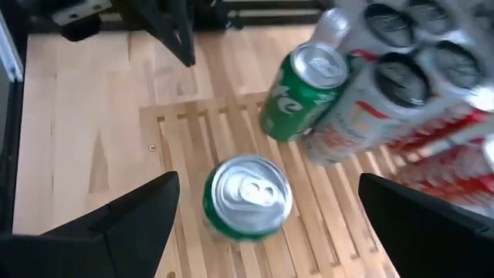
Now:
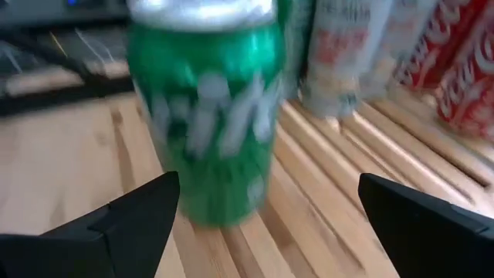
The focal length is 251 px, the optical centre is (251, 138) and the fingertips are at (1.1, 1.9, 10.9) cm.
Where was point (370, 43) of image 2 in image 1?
[359, 147]
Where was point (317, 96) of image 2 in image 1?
[313, 152]
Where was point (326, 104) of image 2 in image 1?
[318, 158]
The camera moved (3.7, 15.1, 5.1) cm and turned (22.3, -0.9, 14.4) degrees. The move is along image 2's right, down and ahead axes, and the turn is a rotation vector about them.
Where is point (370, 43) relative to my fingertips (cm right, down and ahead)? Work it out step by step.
In image 1: (359, 147)
Lens distortion: small
Corrected for the turn = (359, 147) rotated by (-22.3, 0.9, -14.4) degrees = (383, 219)
Parallax in y = 219 - 43 = 176 px
Pixels from centre = 219 - 138 = 81 px
Depth = (focal length · move down - pixels from centre · move ahead) / parallax = (251 · 15.1 - 81 · 5.1) / 176 = (3790.1 - 413.1) / 176 = 3377 / 176 = 19.2 cm
Right of the camera ≈ 9.2 cm
Down from the camera ≈ -7.4 cm
From the fingertips = (right, down, depth) - fingertips = (9.2, -7.4, 19.2) - (1.1, 1.9, 10.9) = (8.1, -9.3, 8.3) cm
Between the fingers? no
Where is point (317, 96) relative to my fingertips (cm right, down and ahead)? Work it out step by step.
In image 1: (313, 152)
Lens distortion: small
Corrected for the turn = (313, 152) rotated by (-22.3, 0.9, -14.4) degrees = (338, 238)
Parallax in y = 238 - 96 = 142 px
Pixels from centre = 238 - 138 = 100 px
Depth = (focal length · move down - pixels from centre · move ahead) / parallax = (251 · 15.1 - 100 · 5.1) / 142 = (3790.1 - 510) / 142 = 3280.1 / 142 = 23.1 cm
Right of the camera = (x - centre x) · depth / focal length = (317 - 251) · 23.1 / 251 = 6.1 cm
Down from the camera = (y - centre y) · depth / focal length = (96 - 138) · 23.1 / 251 = -3.9 cm
From the fingertips = (right, down, depth) - fingertips = (6.1, -3.9, 23.1) - (1.1, 1.9, 10.9) = (5.0, -5.8, 12.2) cm
Between the fingers? no
